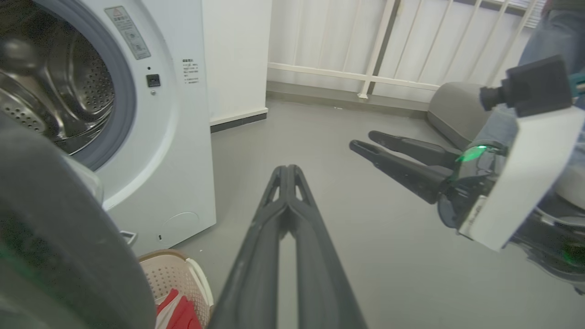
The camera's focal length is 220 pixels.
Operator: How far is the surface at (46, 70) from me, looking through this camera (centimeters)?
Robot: 53.9
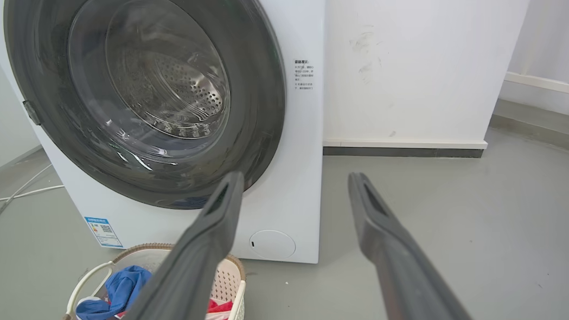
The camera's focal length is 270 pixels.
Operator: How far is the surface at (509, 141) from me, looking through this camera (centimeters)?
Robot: 117.9
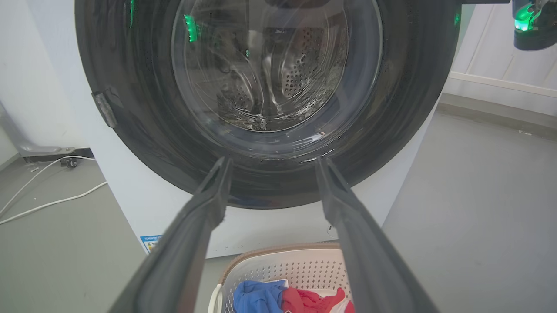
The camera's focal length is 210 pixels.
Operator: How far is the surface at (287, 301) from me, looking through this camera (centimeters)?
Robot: 37.4
